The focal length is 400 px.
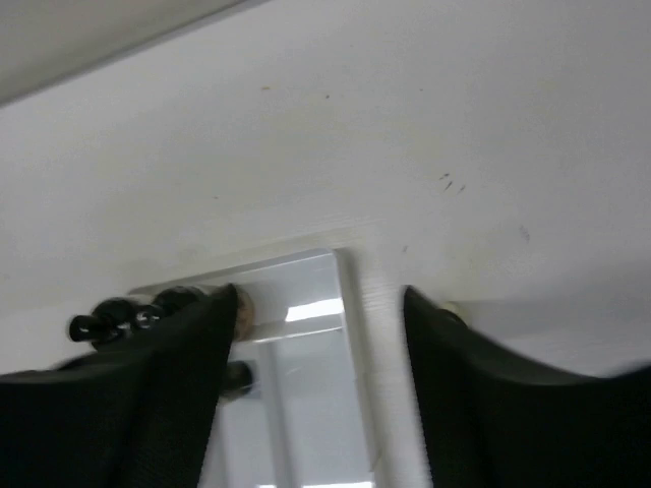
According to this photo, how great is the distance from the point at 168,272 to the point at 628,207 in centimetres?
51.0

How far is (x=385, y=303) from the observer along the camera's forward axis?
423 mm

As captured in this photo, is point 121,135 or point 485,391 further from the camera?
point 121,135

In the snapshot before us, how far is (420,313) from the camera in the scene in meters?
0.116

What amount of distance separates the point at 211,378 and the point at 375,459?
34.1 cm

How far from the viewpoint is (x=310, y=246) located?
455mm

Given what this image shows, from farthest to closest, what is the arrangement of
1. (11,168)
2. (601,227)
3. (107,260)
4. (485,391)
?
(11,168)
(107,260)
(601,227)
(485,391)

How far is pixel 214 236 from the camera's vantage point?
494 mm

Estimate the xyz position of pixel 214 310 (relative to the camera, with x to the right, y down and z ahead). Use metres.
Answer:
(-0.037, 0.021, 0.122)

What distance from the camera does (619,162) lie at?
0.375 metres

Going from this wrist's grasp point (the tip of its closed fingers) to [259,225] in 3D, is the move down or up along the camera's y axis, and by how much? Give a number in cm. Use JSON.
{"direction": "up", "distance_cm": 3.8}

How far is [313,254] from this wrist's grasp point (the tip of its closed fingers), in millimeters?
302

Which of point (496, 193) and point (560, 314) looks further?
point (496, 193)

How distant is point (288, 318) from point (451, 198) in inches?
8.67

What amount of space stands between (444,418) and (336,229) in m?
0.362

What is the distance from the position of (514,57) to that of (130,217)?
0.506m

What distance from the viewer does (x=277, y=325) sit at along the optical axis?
45.2cm

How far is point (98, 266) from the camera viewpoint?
0.541 metres

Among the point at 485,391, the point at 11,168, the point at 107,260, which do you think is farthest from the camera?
the point at 11,168

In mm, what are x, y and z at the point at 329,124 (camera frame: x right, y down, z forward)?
(-7, -137, 469)

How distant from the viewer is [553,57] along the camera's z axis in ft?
1.332

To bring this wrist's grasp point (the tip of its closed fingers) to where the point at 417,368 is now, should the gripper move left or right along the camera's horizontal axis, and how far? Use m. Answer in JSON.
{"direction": "right", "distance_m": 0.031}

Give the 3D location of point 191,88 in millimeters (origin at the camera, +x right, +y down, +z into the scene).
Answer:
(-194, -206, 537)

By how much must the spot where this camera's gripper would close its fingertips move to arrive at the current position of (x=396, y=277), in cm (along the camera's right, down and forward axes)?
(7.1, 1.9, 27.4)

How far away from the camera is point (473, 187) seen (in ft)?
1.350

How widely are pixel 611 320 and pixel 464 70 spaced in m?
0.290

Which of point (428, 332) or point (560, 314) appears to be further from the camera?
point (560, 314)
